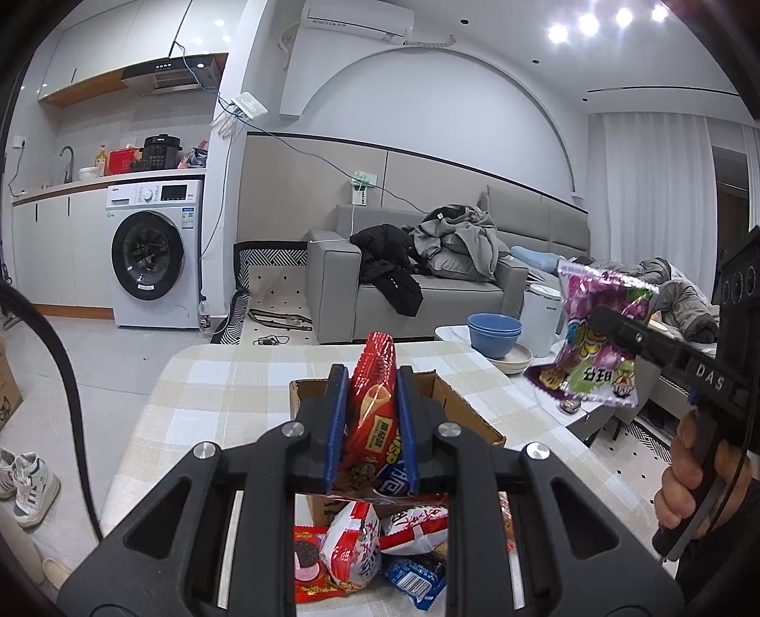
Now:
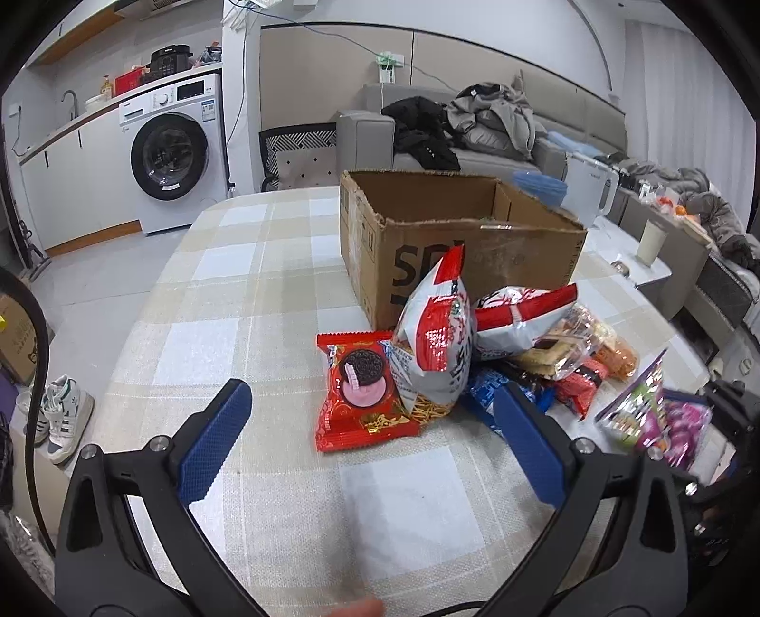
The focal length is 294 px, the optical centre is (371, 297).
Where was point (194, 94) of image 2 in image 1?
[176, 198]
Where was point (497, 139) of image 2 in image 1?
[461, 263]
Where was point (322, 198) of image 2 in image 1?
[281, 362]
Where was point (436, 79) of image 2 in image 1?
[405, 201]
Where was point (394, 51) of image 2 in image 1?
[368, 172]
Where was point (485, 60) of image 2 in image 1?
[454, 178]
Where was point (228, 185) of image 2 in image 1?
[200, 298]
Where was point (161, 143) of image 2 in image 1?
[142, 237]
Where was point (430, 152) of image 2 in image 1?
[394, 283]
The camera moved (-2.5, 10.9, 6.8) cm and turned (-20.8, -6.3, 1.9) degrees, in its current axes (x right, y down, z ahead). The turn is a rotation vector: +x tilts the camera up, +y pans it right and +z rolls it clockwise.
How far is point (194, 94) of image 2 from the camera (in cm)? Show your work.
Match in image 1: (176, 198)
Lens distortion: too large to triangulate
Depth ≈ 98.0 cm
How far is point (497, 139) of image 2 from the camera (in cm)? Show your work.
Match in image 1: (461, 263)
Lens distortion: too large to triangulate
Depth ≈ 149.3 cm
